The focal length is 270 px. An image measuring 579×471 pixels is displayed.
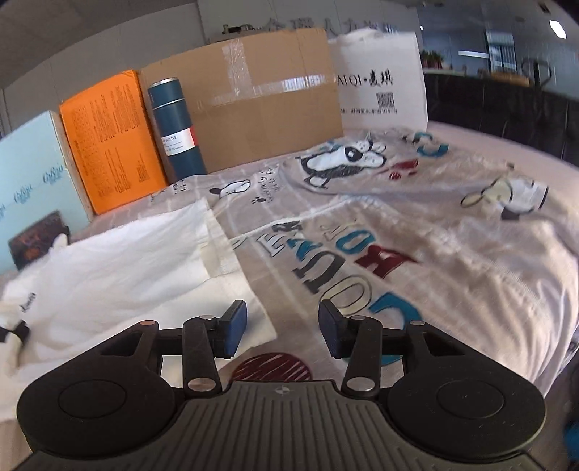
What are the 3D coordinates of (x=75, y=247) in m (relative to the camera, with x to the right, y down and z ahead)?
(-0.308, 0.009, 0.320)

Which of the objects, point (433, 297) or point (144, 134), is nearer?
point (433, 297)

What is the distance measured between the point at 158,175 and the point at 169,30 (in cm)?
383.5

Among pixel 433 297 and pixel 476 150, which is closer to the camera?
pixel 433 297

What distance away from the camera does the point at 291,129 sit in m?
0.556

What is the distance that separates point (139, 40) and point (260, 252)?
4184mm

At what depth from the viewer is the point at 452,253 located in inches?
7.05

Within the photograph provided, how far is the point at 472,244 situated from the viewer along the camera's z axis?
17.8 cm

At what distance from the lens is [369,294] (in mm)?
175

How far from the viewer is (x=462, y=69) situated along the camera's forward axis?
385.8cm

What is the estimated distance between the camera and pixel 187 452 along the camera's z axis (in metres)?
0.036

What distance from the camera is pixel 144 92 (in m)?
0.447

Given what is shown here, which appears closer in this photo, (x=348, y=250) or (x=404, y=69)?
(x=348, y=250)

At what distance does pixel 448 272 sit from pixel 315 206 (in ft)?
0.587

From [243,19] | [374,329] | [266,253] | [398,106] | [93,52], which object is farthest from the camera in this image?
[243,19]

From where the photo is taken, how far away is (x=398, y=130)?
448 millimetres

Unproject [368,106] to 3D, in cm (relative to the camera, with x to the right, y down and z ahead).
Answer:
(22.7, -34.8, 61.1)

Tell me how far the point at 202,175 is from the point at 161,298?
328 millimetres

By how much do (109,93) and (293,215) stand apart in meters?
0.478

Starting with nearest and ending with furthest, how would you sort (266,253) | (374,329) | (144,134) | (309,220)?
1. (374,329)
2. (266,253)
3. (309,220)
4. (144,134)

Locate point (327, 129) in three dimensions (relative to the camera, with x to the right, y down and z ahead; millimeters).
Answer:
(104, -250, 565)

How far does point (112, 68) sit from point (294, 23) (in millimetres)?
2835

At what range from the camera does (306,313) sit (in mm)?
182
